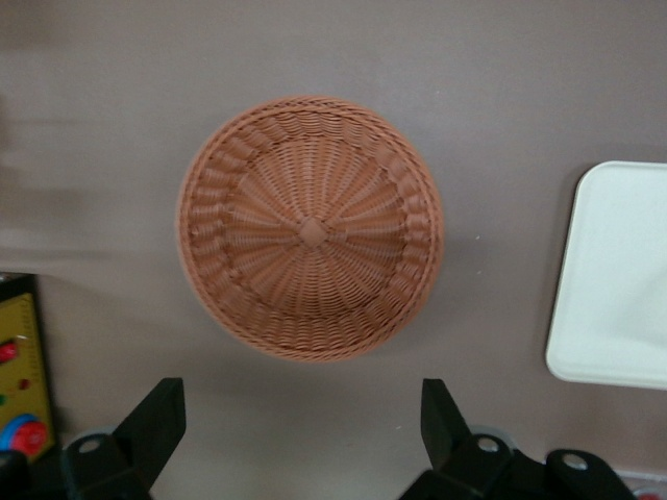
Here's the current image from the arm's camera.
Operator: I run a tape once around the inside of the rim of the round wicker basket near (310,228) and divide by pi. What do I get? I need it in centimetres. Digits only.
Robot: 27.3
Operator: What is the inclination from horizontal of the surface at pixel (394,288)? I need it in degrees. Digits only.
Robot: 52
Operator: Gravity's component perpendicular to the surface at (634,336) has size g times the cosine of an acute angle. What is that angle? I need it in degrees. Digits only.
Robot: 0
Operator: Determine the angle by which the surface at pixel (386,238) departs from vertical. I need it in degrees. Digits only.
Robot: 81
